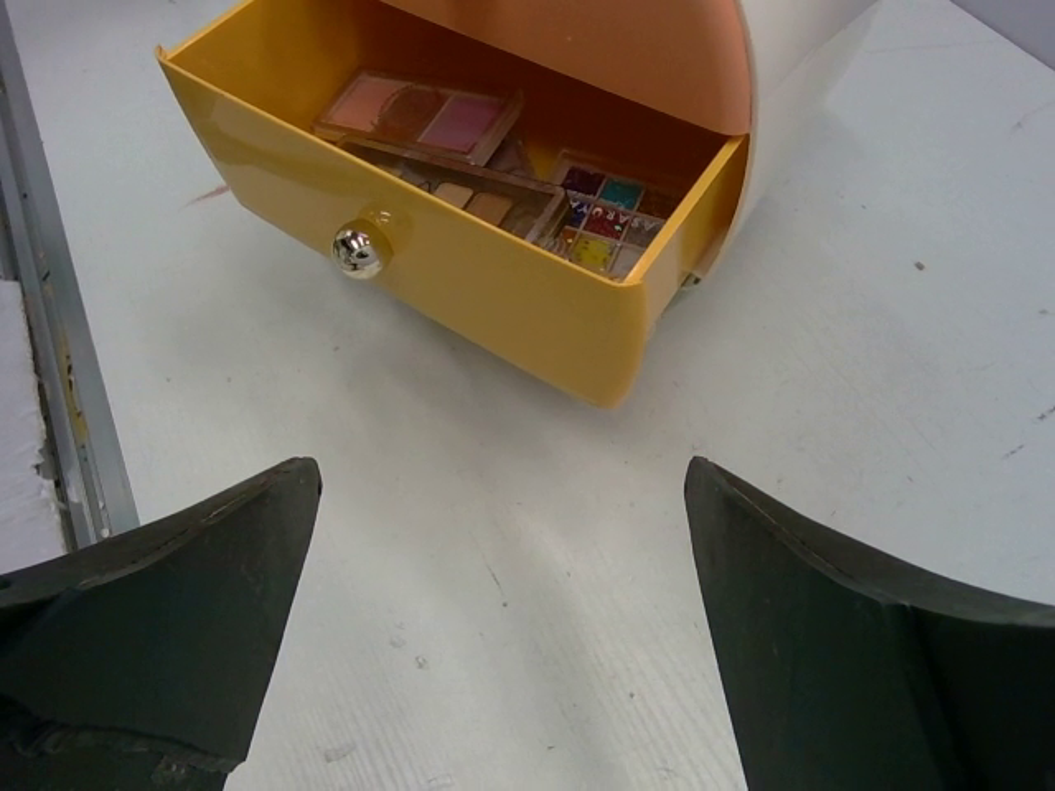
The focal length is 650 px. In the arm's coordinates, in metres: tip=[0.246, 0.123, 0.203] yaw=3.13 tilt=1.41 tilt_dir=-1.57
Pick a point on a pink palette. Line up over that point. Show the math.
Pink palette: at (421, 117)
Spot straight below the gripper: (520, 631)
Error right in the image ≈ -0.047 m
Error up in the image ≈ 0.208 m
Image right, in the arm's axes = (cos(yaw), sin(yaw)) = (cos(3.13), sin(3.13)) = (-1.000, 0.012)
Image up, in the arm's axes = (-sin(yaw), cos(yaw)) = (-0.012, -1.000)
Move = error right * image right + error up * image up = -0.047 * (-1.000, 0.012) + 0.208 * (-0.012, -1.000) = (0.045, -0.209) m
Goal = tip + move = (0.246, 0.123) + (0.045, -0.209) = (0.291, -0.086) m
Distance to move = sqrt(0.045^2 + (-0.209)^2) = 0.214 m
Lined up before the move (within 0.02 m)? 0.214 >= 0.02, so no
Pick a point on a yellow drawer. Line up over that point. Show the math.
Yellow drawer: at (495, 282)
Spot straight below the gripper: (520, 631)
Error right in the image ≈ -0.007 m
Error up in the image ≈ 0.092 m
Image right, in the arm's axes = (cos(yaw), sin(yaw)) = (cos(3.13), sin(3.13)) = (-1.000, 0.012)
Image up, in the arm's axes = (-sin(yaw), cos(yaw)) = (-0.012, -1.000)
Move = error right * image right + error up * image up = -0.007 * (-1.000, 0.012) + 0.092 * (-0.012, -1.000) = (0.006, -0.092) m
Goal = tip + move = (0.246, 0.123) + (0.006, -0.092) = (0.252, 0.031) m
Distance to move = sqrt(0.006^2 + (-0.092)^2) = 0.092 m
Lined up before the move (within 0.02 m)? 0.092 >= 0.02, so no
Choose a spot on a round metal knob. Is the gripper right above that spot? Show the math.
Round metal knob: at (358, 246)
Spot straight below the gripper: (520, 631)
Error right in the image ≈ -0.060 m
Error up in the image ≈ 0.113 m
Image right, in the arm's axes = (cos(yaw), sin(yaw)) = (cos(3.13), sin(3.13)) = (-1.000, 0.012)
Image up, in the arm's axes = (-sin(yaw), cos(yaw)) = (-0.012, -1.000)
Move = error right * image right + error up * image up = -0.060 * (-1.000, 0.012) + 0.113 * (-0.012, -1.000) = (0.059, -0.114) m
Goal = tip + move = (0.246, 0.123) + (0.059, -0.114) = (0.305, 0.009) m
Distance to move = sqrt(0.059^2 + (-0.114)^2) = 0.128 m
Lined up (within 0.02 m)? 0.128 >= 0.02, so no
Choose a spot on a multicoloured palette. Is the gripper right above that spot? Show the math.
Multicoloured palette: at (602, 215)
Spot straight below the gripper: (520, 631)
Error right in the image ≈ 0.037 m
Error up in the image ≈ 0.161 m
Image right, in the arm's axes = (cos(yaw), sin(yaw)) = (cos(3.13), sin(3.13)) = (-1.000, 0.012)
Image up, in the arm's axes = (-sin(yaw), cos(yaw)) = (-0.012, -1.000)
Move = error right * image right + error up * image up = 0.037 * (-1.000, 0.012) + 0.161 * (-0.012, -1.000) = (-0.039, -0.161) m
Goal = tip + move = (0.246, 0.123) + (-0.039, -0.161) = (0.207, -0.038) m
Distance to move = sqrt((-0.039)^2 + (-0.161)^2) = 0.166 m
Lined up (within 0.02 m)? 0.166 >= 0.02, so no
